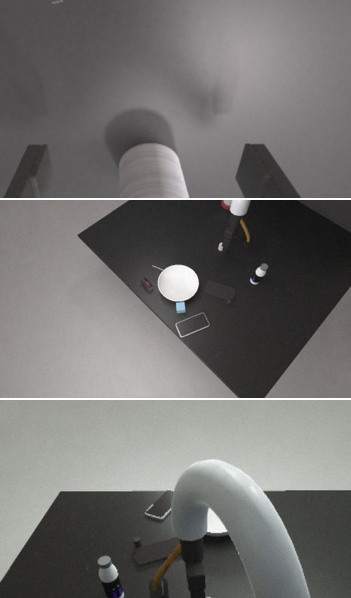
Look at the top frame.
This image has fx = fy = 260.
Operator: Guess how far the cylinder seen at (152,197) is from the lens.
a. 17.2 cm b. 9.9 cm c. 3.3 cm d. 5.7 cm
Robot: b
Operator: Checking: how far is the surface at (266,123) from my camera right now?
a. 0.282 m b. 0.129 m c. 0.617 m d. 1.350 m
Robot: b
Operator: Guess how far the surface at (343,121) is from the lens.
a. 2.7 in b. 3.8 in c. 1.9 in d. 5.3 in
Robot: d
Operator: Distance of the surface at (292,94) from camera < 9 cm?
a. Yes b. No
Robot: b
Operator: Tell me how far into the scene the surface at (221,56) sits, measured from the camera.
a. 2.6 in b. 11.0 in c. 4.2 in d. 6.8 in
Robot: c
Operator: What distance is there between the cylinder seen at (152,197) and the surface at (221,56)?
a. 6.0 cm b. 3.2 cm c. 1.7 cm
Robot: a
